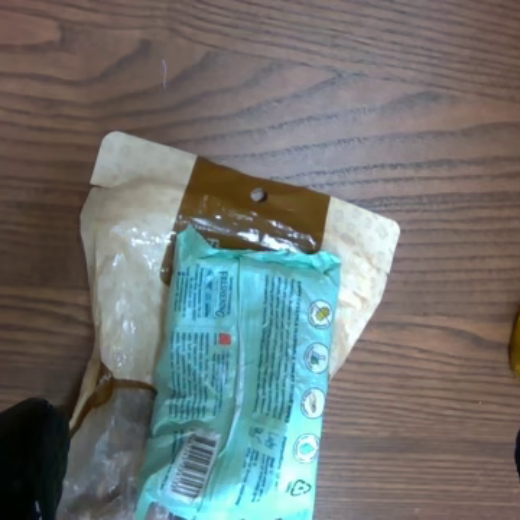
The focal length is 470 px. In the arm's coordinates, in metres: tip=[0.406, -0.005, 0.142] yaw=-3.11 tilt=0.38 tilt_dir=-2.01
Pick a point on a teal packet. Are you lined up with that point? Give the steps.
Teal packet: at (250, 311)
Going straight down, the gripper lands at: (239, 310)
Error right in the picture ≈ 0.005 m
Error up in the picture ≈ -0.001 m
Picture right, in the arm's axes = (cos(yaw), sin(yaw)) = (cos(-3.11), sin(-3.11)) = (-1.000, -0.032)
Picture up, in the arm's axes = (-sin(yaw), cos(yaw)) = (0.032, -1.000)
Move = error right * picture right + error up * picture up = 0.005 * (-1.000, -0.032) + (-0.001) * (0.032, -1.000) = (-0.005, 0.001) m
Target = tip + move = (0.406, -0.005) + (-0.005, 0.001) = (0.401, -0.004) m
Length of the move = sqrt((-0.005)^2 + 0.001^2) = 0.005 m
Lined up (within 0.02 m)? 0.005 < 0.02, so yes
